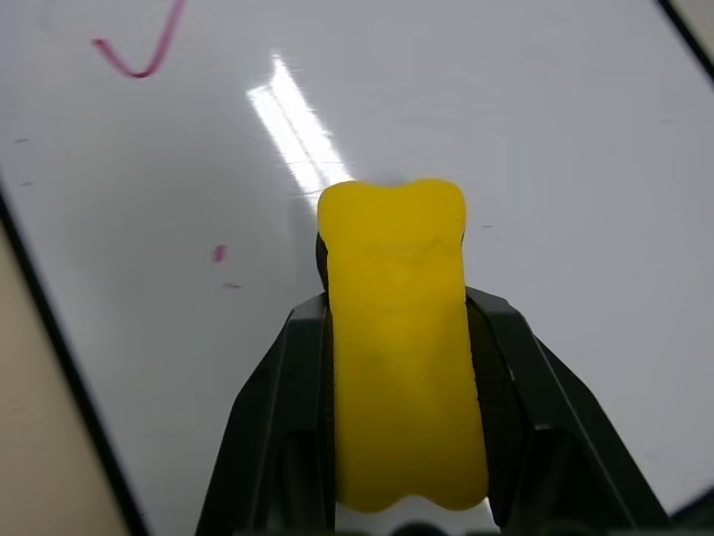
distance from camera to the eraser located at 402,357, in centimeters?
approx. 7.7 centimeters
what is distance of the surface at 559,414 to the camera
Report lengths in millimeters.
approx. 62 millimeters
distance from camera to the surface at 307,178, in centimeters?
approx. 12.5 centimeters
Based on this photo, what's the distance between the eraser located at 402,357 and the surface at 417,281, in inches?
approx. 0.6 inches
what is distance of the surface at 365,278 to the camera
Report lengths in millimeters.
approx. 83 millimeters
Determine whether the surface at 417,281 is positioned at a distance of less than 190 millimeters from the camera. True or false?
true
